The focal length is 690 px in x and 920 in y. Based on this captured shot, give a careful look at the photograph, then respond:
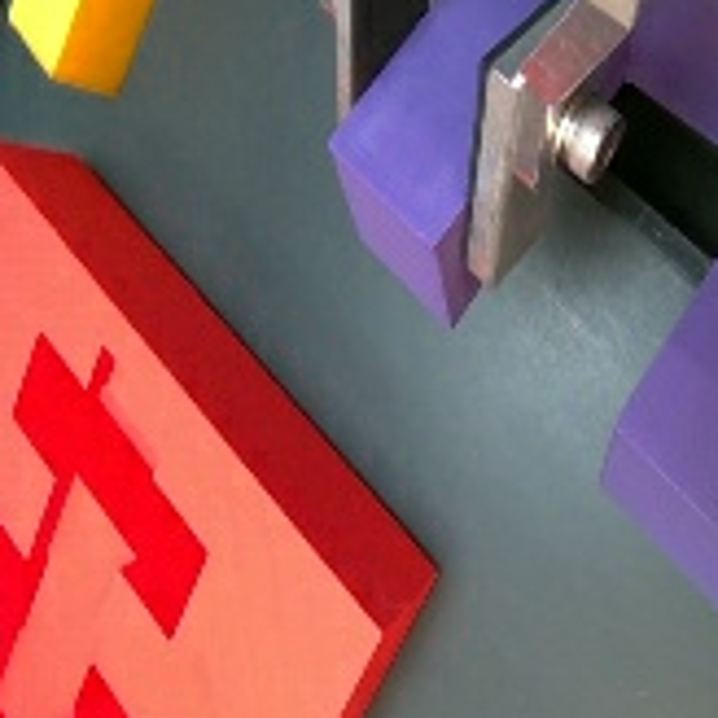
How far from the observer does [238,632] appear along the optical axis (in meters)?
0.244

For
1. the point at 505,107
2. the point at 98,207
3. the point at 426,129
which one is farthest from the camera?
the point at 98,207

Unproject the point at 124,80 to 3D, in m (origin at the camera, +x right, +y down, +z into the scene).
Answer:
(-0.111, -0.099, 0.327)

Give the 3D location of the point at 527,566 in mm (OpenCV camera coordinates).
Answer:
(62, 57, 251)

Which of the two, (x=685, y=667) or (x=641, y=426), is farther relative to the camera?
(x=685, y=667)

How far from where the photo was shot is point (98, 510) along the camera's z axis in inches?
11.35

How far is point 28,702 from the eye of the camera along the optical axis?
0.315m

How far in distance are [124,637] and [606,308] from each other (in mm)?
202

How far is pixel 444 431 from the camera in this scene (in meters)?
0.262

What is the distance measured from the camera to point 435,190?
0.489ft

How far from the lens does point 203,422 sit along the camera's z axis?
0.246 metres

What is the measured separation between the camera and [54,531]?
308mm

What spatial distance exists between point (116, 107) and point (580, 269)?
8.90 inches

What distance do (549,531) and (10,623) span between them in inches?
9.55

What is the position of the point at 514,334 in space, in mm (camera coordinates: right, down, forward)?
(57, -7, 247)

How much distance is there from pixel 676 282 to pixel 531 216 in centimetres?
10.3

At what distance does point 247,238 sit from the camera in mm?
299

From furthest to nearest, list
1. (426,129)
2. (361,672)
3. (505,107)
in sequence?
(361,672)
(426,129)
(505,107)

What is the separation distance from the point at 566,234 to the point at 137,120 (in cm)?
20.4

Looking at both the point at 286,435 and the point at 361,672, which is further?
the point at 286,435

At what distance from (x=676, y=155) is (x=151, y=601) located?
8.81 inches

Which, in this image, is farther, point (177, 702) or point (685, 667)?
point (177, 702)

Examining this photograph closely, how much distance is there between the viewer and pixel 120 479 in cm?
30.6
